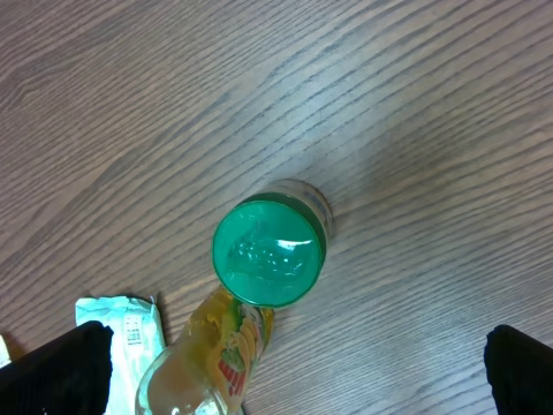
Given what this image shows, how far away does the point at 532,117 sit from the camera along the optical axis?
24.3cm

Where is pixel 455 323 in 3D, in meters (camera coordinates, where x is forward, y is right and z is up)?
(0.284, 0.142, -0.092)

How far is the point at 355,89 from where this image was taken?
26.4 centimetres

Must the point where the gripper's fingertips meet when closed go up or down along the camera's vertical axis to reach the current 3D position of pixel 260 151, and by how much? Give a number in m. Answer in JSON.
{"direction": "up", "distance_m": 0.077}

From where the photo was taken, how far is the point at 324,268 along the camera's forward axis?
0.297m

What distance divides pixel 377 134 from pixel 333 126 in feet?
0.107

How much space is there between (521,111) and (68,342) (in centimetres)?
28.4

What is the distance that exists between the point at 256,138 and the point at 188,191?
2.79 inches

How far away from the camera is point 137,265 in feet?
1.087

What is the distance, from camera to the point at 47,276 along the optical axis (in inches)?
13.88

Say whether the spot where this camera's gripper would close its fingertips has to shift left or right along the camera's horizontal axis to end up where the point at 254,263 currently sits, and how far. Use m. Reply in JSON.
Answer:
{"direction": "left", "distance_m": 0.020}

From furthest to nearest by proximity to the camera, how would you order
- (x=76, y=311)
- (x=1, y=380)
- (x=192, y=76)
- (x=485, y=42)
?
1. (x=76, y=311)
2. (x=192, y=76)
3. (x=485, y=42)
4. (x=1, y=380)

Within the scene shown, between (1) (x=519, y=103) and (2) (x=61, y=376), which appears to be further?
(1) (x=519, y=103)

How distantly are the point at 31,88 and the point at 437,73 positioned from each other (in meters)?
0.316

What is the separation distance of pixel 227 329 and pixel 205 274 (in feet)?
0.260

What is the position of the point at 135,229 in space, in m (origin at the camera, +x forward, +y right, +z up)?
(0.324, -0.117, -0.019)

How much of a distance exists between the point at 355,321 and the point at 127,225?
0.675ft

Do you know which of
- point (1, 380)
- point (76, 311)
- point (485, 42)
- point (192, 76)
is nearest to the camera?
point (1, 380)

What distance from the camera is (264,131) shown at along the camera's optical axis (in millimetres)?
284

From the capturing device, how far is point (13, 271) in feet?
1.177

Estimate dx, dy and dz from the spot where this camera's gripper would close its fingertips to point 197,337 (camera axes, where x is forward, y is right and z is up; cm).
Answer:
(14.4, -5.7, -4.7)

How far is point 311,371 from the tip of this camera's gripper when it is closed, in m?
0.249

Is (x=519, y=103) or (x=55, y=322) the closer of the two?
(x=519, y=103)

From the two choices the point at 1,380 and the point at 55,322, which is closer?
the point at 1,380

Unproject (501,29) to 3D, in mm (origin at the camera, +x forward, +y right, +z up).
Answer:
(236, 151, 120)

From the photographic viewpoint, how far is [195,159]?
300mm

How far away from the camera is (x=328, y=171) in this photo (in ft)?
0.920
